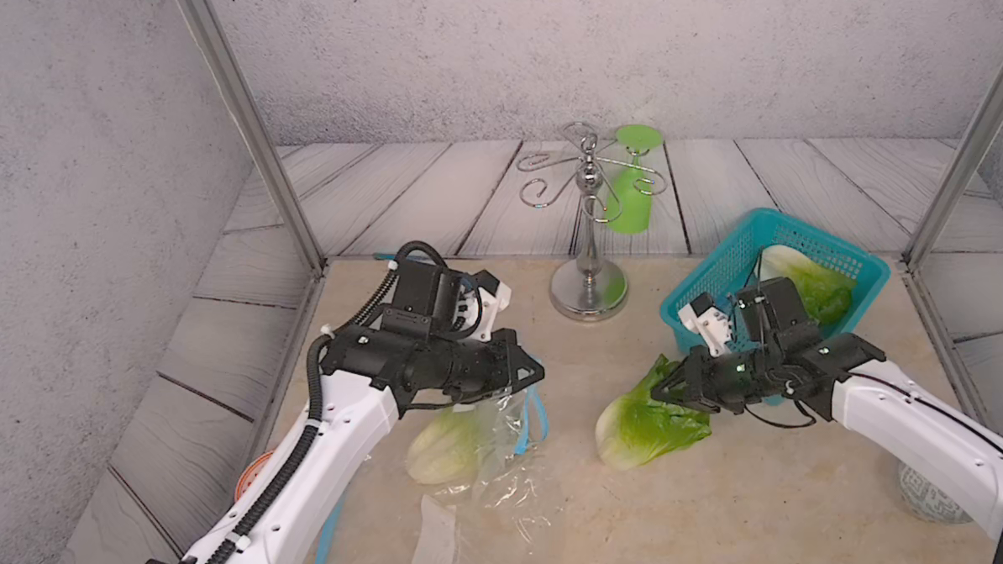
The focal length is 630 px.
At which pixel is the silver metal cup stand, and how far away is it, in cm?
(595, 186), 97.6 cm
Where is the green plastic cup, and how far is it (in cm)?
(629, 197), 108.3 cm
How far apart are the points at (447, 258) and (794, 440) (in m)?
0.728
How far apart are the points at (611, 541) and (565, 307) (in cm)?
43.1
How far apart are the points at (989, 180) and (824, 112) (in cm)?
30.1
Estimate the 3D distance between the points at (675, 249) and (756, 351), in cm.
57.5
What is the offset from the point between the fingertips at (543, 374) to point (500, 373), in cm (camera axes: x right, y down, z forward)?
-4.0, -1.1, -9.5
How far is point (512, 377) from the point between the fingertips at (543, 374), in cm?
11.0
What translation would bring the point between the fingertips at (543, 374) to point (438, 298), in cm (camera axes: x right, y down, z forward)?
-9.4, -9.1, -15.1
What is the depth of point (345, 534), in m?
0.888
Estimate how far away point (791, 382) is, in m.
0.620
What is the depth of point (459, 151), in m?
1.095
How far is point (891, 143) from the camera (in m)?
1.085
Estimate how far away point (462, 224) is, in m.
1.219
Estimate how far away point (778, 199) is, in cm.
117.9
